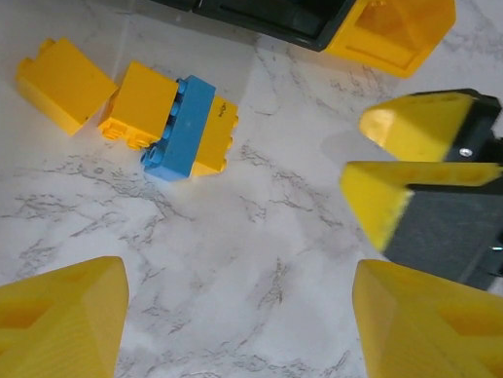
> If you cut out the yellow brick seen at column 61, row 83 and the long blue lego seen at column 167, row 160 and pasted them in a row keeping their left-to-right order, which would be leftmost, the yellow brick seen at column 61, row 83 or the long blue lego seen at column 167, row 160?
The yellow brick.
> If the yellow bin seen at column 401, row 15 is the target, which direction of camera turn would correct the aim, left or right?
Right.
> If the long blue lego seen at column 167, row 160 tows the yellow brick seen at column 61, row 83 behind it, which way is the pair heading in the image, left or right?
Right.
